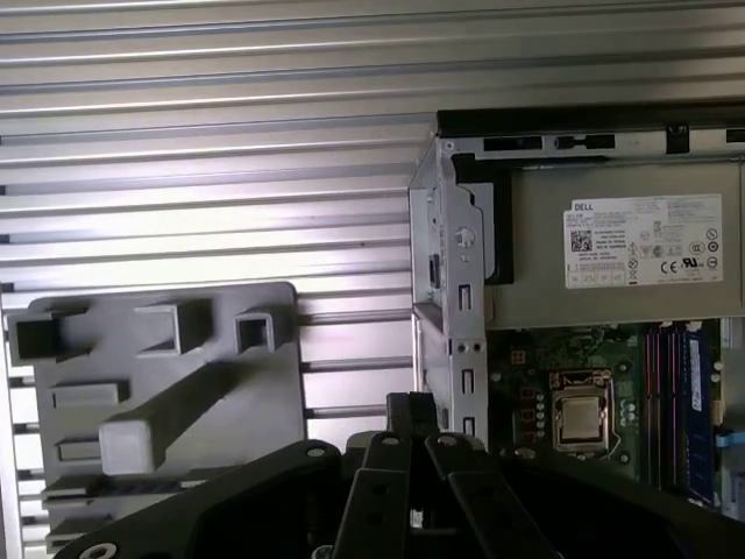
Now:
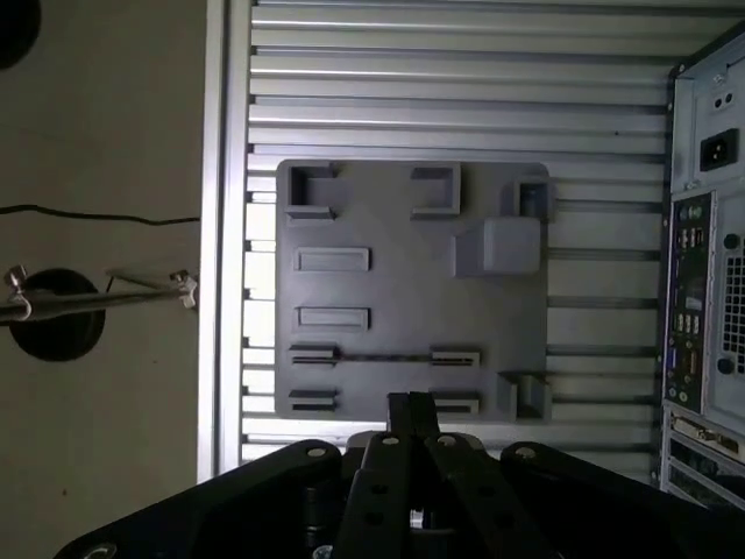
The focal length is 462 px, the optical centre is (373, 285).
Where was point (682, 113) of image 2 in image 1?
[417, 222]
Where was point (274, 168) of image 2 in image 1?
[26, 306]
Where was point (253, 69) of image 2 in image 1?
[3, 209]
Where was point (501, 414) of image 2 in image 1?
hidden
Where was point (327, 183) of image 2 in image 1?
[79, 319]
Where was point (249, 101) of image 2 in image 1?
[1, 240]
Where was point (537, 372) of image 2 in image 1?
hidden
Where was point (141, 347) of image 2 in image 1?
hidden
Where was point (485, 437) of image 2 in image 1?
hidden
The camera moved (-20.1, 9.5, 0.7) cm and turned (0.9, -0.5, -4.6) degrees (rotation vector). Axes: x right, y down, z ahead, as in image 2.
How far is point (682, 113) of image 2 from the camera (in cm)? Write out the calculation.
In image 1: (417, 222)
Lens distortion: small
Corrected for the turn = (417, 222) rotated by (-0.9, 0.5, 4.6) degrees = (426, 233)
Shift in x = 426 − 682 = -256 px
Pixels from centre = 426 − 373 = 53 px
Depth = (focal length × move right − pixels from centre × move ahead) / shift = (462 × (-20.1) − 53 × 0.7) / (-256) = (-9286.2 − 37.1) / (-256) = -9323.3 / (-256) = 36.4 cm
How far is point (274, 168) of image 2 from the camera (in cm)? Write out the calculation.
In image 1: (26, 306)
Lens distortion: small
Corrected for the turn = (26, 306) rotated by (-0.9, 0.5, 4.6) degrees = (31, 286)
Shift in x = 31 − 274 = -243 px
Pixels from centre = 31 − 373 = -342 px
Depth = (focal length × move right − pixels from centre × move ahead) / shift = (462 × (-20.1) − (-342) × 0.7) / (-243) = (-9286.2 − (-239.4)) / (-243) = -9046.8 / (-243) = 37.2 cm
